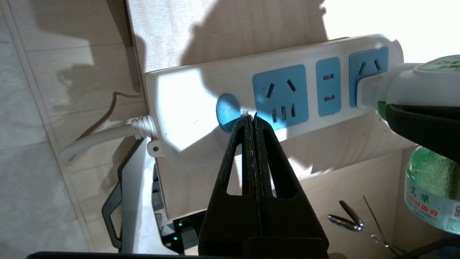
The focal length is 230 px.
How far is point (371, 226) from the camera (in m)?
1.605
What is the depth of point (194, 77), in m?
0.123
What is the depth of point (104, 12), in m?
0.749
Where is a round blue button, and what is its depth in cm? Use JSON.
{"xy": [228, 111], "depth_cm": 12.8}
